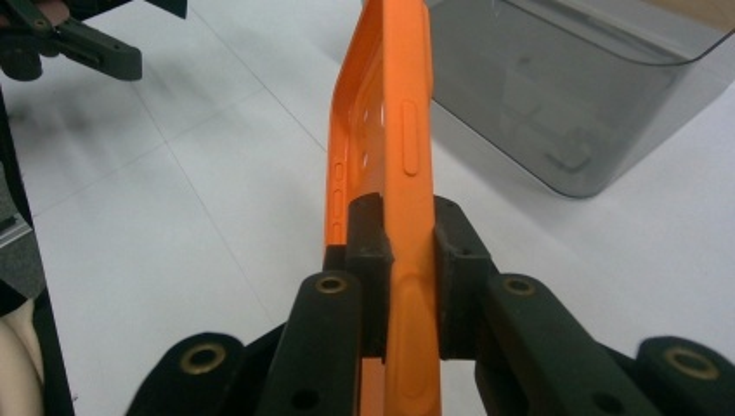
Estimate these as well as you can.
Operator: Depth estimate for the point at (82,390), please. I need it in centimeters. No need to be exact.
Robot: 21 centimeters.
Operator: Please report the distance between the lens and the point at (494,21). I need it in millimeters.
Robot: 193 millimeters.
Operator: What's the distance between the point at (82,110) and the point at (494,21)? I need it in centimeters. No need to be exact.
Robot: 35 centimeters.
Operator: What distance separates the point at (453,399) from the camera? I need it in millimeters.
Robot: 183 millimeters.
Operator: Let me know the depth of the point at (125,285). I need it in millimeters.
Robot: 238 millimeters.
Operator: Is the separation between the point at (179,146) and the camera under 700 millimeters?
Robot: Yes.
